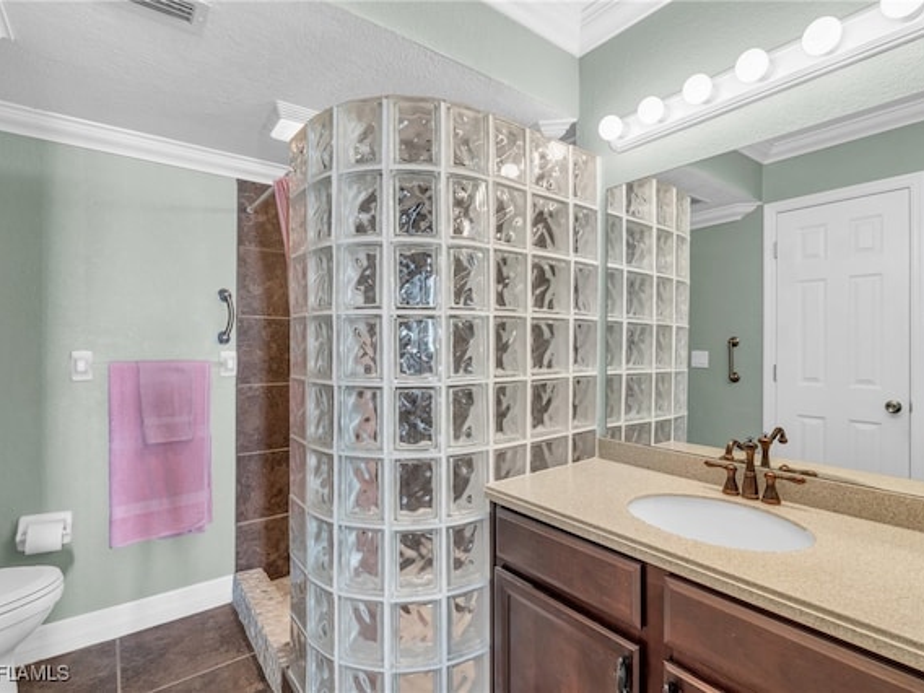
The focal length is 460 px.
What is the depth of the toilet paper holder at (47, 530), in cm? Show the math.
Endpoints: (15, 533), (72, 532)
Real size ≈ 23.7 cm
Apparent size = √((72 − 15)² + (533 − 532)²) = 57 px
Distance from the camera = focal length × real size ÷ apparent size = 460 × 23.7 ÷ 57 = 191.3 cm
